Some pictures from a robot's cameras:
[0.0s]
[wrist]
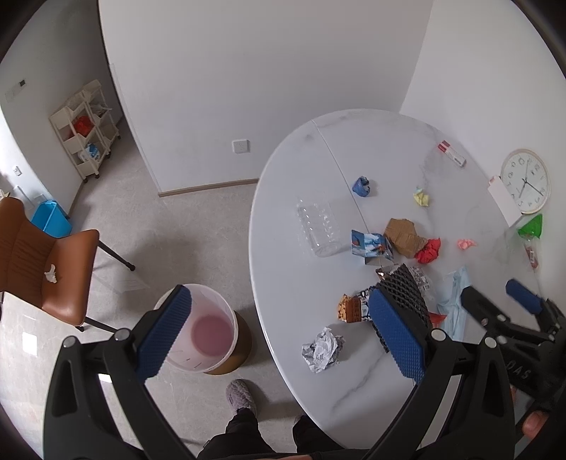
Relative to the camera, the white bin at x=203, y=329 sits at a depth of 71.0 cm.
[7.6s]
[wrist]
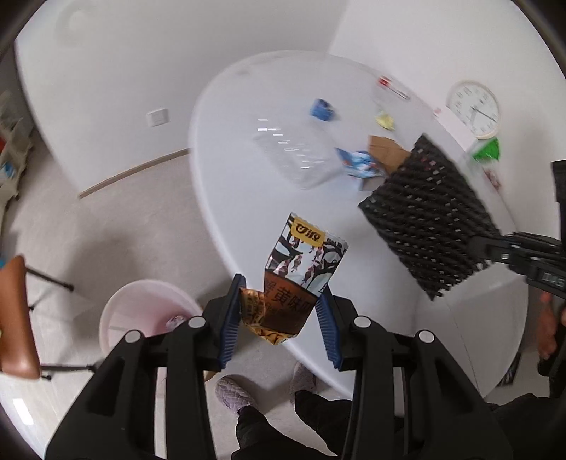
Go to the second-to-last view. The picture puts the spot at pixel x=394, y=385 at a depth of 26.5 cm.
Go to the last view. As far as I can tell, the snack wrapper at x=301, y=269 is 9.6 cm from the camera.
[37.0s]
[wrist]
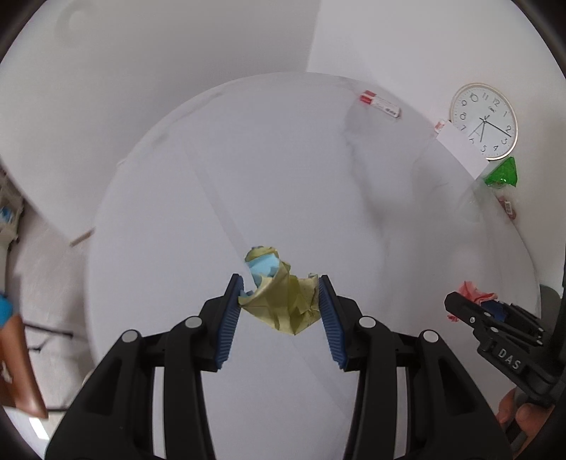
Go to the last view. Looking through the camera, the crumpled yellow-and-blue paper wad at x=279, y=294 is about 11.4 cm away.
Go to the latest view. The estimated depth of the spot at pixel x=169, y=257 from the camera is 26.0 cm.
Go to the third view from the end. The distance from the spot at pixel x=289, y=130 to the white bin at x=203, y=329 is 113.3 cm.
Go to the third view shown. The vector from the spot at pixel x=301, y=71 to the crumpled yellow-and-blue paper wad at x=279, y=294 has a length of 126.7 cm.
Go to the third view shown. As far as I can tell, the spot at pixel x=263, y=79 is 58.3 cm from the camera.
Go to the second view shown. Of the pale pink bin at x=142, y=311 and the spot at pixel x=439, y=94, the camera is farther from the spot at pixel x=439, y=94.
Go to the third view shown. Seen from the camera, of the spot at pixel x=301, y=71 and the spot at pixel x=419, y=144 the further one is the spot at pixel x=301, y=71.
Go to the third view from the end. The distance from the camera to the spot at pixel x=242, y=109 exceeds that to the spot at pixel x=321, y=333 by 72.5 cm.
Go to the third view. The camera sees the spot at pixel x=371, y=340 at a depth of 6.7 cm.
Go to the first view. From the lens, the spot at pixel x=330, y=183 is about 50.0 cm away.
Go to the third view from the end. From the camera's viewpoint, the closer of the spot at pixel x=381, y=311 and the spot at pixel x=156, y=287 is the spot at pixel x=381, y=311.
